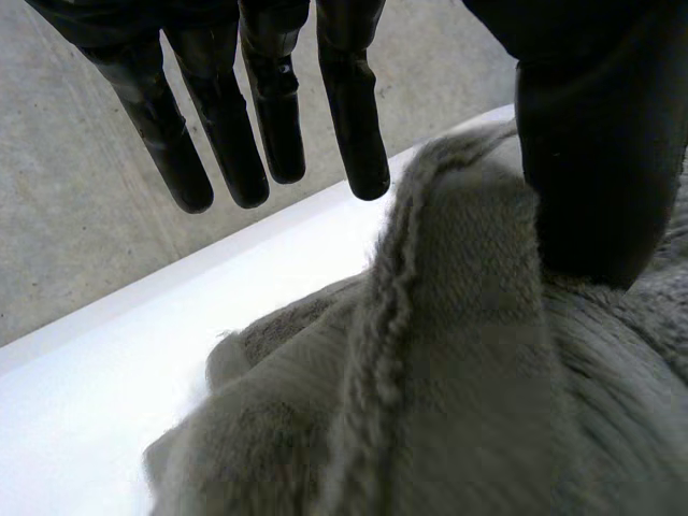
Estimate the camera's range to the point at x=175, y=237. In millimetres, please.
Looks like 575 millimetres.
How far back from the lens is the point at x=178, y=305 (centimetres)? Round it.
That's 39 centimetres.
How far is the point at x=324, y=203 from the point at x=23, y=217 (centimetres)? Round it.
My estimate is 36 centimetres.
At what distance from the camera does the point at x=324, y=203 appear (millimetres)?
I'd say 580 millimetres.
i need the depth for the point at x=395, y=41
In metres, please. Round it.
About 0.71 metres.
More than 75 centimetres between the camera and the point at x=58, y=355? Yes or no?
No.
